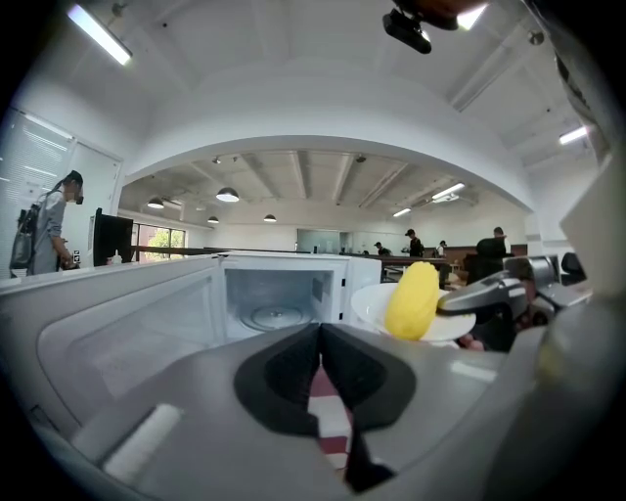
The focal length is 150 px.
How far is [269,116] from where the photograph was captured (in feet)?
3.813

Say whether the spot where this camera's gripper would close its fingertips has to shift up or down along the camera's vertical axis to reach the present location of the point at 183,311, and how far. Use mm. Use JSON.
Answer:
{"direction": "down", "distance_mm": 41}

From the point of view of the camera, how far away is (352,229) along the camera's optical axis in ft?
15.121

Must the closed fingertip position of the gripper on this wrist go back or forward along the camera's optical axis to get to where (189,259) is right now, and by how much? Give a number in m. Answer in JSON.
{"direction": "forward", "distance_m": 0.076}

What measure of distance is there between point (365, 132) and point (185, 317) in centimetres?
176.9

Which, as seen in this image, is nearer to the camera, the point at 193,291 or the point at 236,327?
the point at 193,291

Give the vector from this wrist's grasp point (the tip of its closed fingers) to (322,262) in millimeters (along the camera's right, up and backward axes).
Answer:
(11, 24, -275)

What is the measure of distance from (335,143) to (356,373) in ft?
5.554

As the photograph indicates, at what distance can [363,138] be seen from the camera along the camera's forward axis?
3.896ft

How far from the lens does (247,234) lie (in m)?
4.510

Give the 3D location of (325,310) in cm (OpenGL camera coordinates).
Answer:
(3.1, -18.5, -44.2)

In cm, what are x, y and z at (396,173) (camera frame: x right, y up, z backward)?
(201.2, 193.1, -313.6)

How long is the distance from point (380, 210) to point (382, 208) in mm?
132

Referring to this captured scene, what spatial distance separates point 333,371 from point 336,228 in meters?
4.625

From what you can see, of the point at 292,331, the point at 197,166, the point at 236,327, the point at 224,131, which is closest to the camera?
the point at 292,331

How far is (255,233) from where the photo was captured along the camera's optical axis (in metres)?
4.519

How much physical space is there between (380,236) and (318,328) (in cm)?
507.6

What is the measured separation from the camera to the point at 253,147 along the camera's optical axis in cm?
134.0

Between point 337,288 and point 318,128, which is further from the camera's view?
point 318,128

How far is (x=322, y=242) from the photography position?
15.119 feet

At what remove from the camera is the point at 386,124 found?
1168mm

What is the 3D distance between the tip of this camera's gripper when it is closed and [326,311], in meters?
0.350

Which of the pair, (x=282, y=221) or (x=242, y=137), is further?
(x=282, y=221)

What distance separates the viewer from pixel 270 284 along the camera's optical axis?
594mm

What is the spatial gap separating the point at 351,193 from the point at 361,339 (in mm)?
4939

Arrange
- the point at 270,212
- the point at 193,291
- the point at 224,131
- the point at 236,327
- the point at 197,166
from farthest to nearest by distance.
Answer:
the point at 270,212
the point at 197,166
the point at 224,131
the point at 236,327
the point at 193,291

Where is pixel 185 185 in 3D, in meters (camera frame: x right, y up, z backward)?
(-3.928, 2.007, -3.392)
